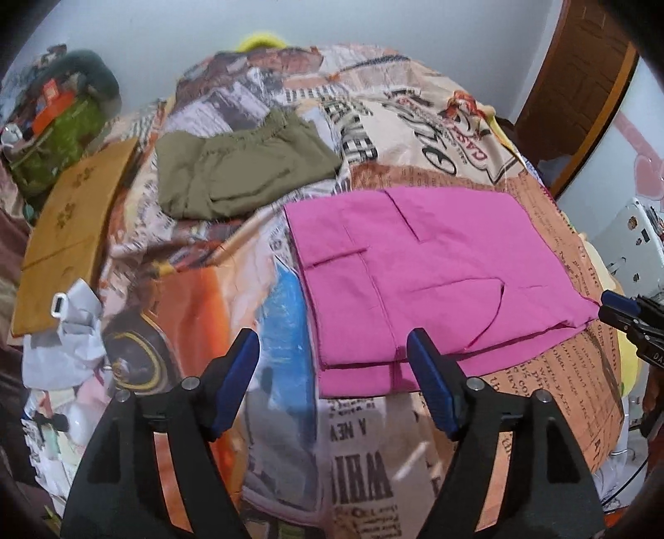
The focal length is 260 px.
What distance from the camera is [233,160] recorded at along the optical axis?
0.348 m

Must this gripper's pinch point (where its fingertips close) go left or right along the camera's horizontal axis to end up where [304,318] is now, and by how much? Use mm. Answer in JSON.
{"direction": "left", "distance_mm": 22}

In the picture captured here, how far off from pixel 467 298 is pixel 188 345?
9.76 inches

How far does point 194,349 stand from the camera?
0.211 metres

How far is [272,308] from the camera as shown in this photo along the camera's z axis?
213 millimetres

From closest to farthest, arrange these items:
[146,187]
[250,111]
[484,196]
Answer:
1. [484,196]
2. [146,187]
3. [250,111]

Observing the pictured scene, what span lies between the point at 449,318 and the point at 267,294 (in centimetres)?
15.8

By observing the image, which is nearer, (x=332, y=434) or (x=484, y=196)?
(x=332, y=434)

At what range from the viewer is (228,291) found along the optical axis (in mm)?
271

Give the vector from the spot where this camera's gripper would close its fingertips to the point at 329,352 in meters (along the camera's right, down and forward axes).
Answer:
(-0.002, 0.017, 0.018)

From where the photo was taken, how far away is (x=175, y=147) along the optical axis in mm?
333

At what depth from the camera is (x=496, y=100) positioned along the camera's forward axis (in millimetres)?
1515

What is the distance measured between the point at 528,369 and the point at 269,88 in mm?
674

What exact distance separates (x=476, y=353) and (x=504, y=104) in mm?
2517

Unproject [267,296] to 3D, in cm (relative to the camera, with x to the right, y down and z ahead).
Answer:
(-5.9, 2.6, 22.5)

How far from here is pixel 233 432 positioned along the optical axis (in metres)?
0.149

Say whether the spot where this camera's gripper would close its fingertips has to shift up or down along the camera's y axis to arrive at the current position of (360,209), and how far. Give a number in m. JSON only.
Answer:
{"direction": "up", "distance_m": 0.089}

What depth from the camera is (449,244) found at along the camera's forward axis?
20.7cm

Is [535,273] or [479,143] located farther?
[479,143]

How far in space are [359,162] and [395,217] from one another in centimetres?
11.9

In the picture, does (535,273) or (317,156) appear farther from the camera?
(317,156)

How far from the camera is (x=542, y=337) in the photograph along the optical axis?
0.147 m

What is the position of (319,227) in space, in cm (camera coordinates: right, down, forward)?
(-1.2, -3.4, 21.7)

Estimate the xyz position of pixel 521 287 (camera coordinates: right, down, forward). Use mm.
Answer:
(173, 19, 187)

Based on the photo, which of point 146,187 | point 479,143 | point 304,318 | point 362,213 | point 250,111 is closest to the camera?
point 304,318

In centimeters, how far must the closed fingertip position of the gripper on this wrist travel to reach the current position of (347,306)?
4.0

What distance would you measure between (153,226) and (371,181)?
300 millimetres
